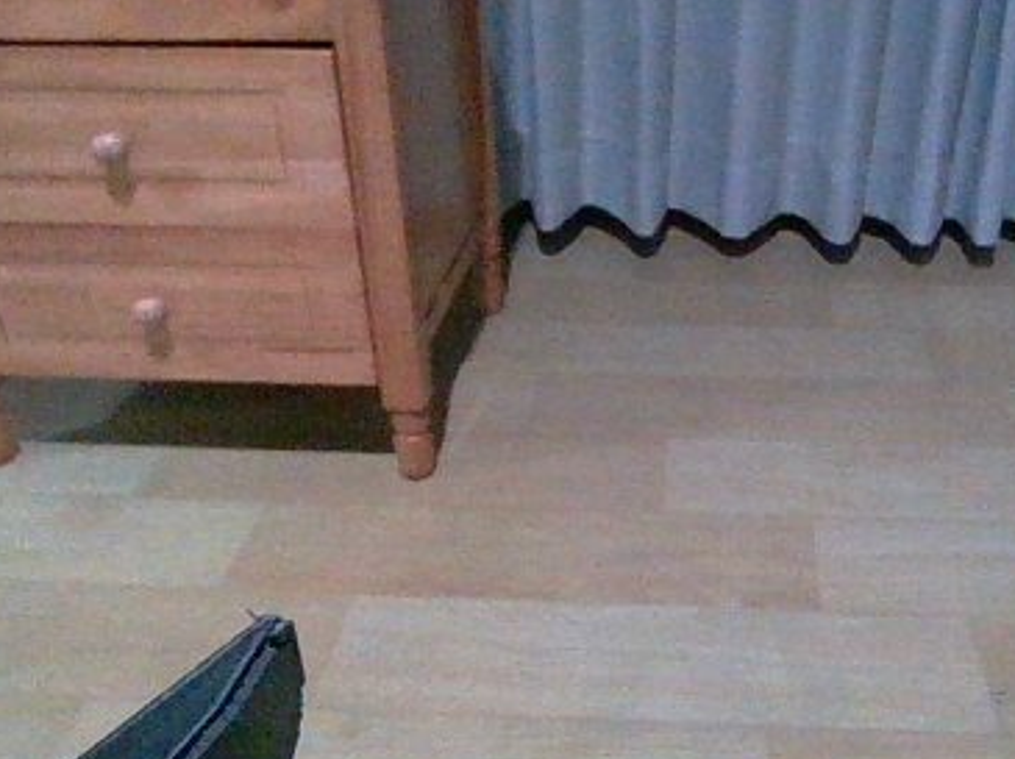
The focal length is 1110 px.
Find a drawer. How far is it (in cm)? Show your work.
Position in the image: (87, 134)
Edge pixels: (106, 222), (108, 47)
Size in the image = √((108 - 106)² + (222 - 47)²) = 175 px
True size ≈ 13.6 cm
Distance = focal length · true size / size in the image = 1110 · 13.6 / 175 = 86.3 cm
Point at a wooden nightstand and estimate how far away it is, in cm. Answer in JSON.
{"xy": [168, 118], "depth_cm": 83.6}
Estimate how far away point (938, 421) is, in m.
1.16
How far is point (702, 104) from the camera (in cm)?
132.1
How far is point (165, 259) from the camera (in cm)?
89.1
